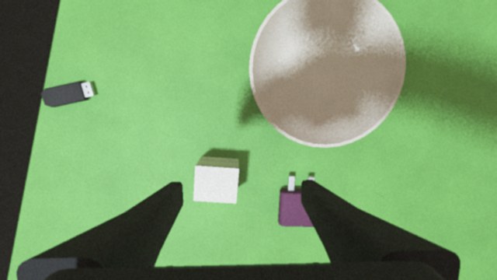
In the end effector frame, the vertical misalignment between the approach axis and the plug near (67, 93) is 5.7 centimeters up.
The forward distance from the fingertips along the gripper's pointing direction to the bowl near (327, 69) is 14.0 centimeters.
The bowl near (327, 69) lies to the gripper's right.
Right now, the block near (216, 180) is 10.2 centimeters from the gripper tips.
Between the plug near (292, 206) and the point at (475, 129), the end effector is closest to the plug near (292, 206).
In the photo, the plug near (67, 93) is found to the left of the gripper.
